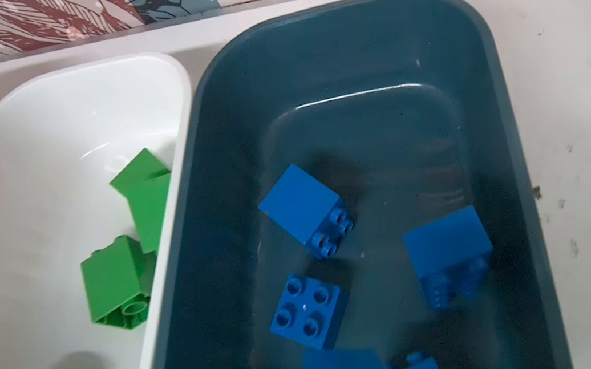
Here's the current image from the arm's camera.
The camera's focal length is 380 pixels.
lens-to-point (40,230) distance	30.9 centimetres
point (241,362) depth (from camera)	21.4 centimetres
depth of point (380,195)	23.3 centimetres
